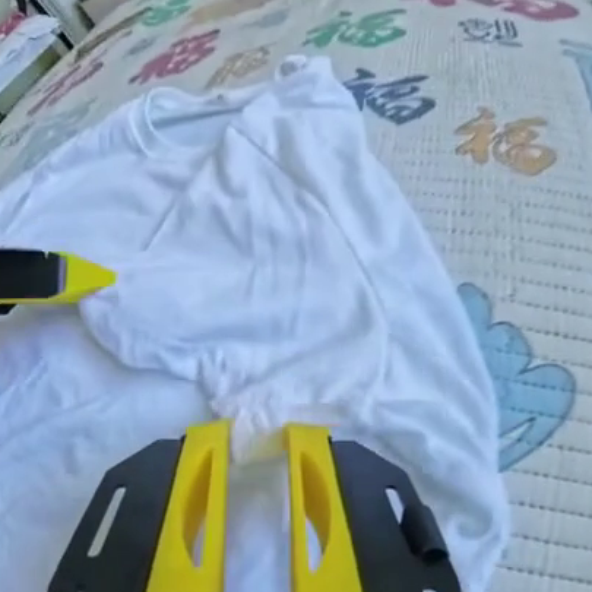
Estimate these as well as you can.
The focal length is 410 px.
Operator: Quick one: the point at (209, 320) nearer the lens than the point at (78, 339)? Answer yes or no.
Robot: yes
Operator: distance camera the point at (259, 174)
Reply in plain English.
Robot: The point at (259, 174) is at a depth of 26.8 cm.
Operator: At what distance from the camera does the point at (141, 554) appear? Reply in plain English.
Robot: The distance from the camera to the point at (141, 554) is 6.3 cm.
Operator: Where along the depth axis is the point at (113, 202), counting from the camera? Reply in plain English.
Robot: The point at (113, 202) appears at a camera distance of 33.2 cm.
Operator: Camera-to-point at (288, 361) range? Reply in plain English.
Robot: The range from the camera to the point at (288, 361) is 19.3 cm.
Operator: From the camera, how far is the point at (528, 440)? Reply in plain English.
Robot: The image puts the point at (528, 440) at a depth of 15.0 cm.
